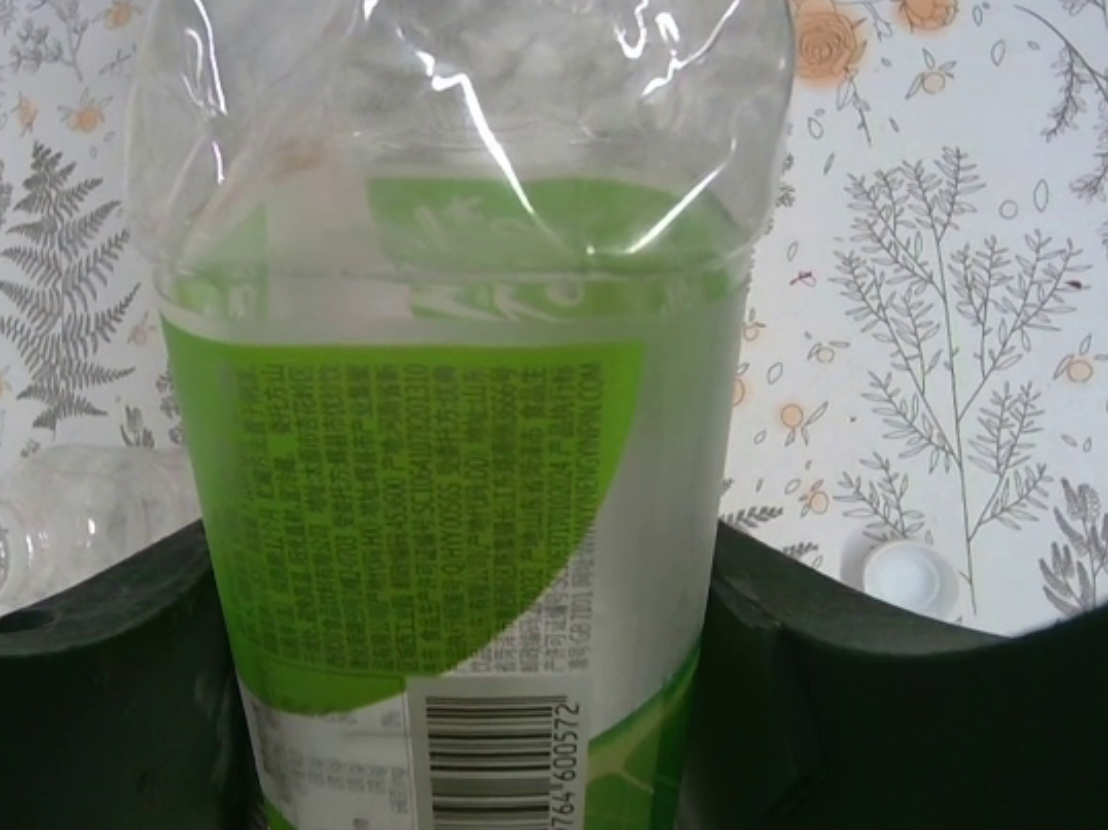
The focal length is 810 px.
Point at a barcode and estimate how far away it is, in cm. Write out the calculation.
Location: (495, 785)
Endpoints: (423, 778), (581, 778)
Size in the image = 581 - 423 = 158 px
True size ≈ 1.5 cm
Depth = focal length * true size / size in the image = 810 * 1.5 / 158 = 7.7 cm
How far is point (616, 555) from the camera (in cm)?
6.8
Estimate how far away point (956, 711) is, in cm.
4.6
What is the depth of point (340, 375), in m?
0.06
